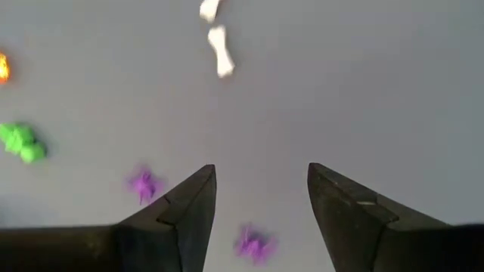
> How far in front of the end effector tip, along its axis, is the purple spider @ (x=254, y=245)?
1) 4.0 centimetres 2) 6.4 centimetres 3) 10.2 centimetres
1)
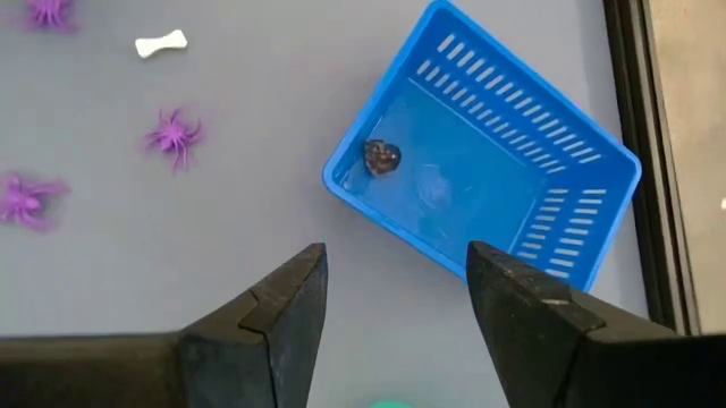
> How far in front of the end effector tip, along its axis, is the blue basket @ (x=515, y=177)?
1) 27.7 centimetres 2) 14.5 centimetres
2)
